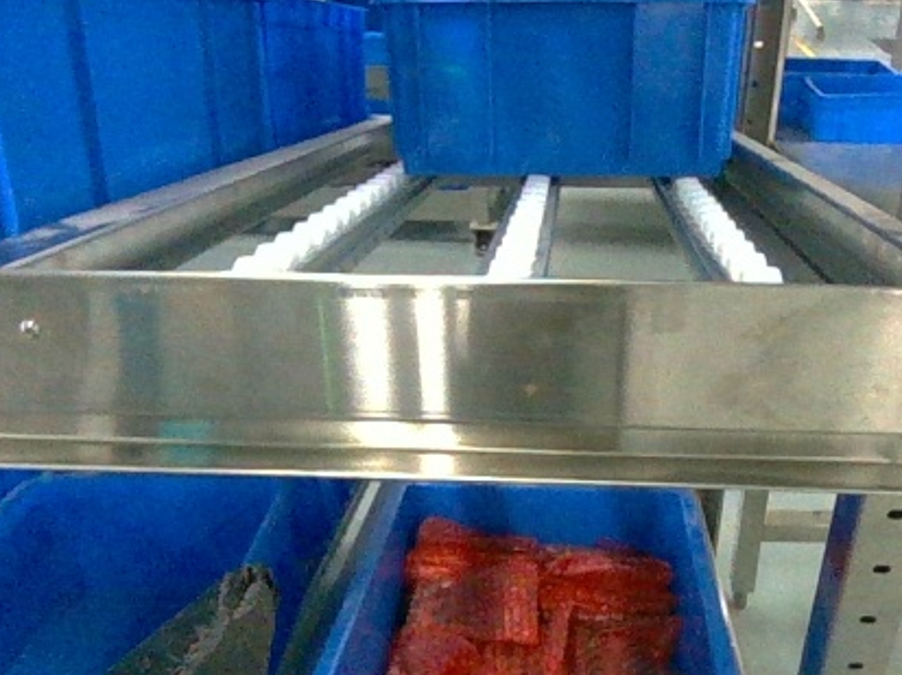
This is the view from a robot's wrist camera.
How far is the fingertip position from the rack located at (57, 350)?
37.0cm
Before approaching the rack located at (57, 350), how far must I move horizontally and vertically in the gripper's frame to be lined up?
left by 23.0cm and down by 10.7cm
